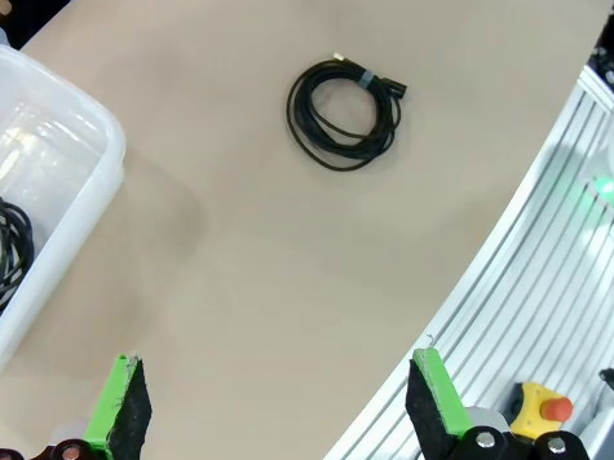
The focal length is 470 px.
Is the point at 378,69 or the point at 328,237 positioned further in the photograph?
the point at 378,69

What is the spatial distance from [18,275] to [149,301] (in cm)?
14.4

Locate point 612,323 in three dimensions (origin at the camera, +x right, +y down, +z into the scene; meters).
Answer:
(0.559, 0.165, 0.718)

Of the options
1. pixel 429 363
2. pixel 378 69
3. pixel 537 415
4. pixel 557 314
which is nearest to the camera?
pixel 429 363

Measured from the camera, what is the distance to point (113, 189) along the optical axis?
44.7 centimetres

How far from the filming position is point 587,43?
626 mm

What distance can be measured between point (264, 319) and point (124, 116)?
27.6cm

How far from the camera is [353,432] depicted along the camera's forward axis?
61.9cm

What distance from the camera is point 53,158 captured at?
0.47m

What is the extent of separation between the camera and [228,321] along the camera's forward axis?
18.81 inches

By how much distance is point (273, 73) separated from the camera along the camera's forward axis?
1.736 feet

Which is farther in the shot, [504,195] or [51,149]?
[504,195]

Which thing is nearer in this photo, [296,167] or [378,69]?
[296,167]

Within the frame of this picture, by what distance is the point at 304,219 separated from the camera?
0.51 m

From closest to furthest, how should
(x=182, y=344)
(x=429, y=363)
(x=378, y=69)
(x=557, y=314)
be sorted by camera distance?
(x=429, y=363) → (x=182, y=344) → (x=378, y=69) → (x=557, y=314)

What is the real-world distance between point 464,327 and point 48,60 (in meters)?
0.68

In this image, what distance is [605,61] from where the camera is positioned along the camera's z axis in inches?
65.50

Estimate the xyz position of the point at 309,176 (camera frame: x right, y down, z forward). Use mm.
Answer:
(3, -59, 516)

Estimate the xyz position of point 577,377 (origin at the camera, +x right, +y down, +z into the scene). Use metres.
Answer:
(0.471, 0.250, 0.690)

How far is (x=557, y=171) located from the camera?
740 millimetres

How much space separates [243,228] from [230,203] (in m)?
0.03

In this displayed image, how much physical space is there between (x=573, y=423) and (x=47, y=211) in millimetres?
860

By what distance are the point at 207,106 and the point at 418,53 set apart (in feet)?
0.91
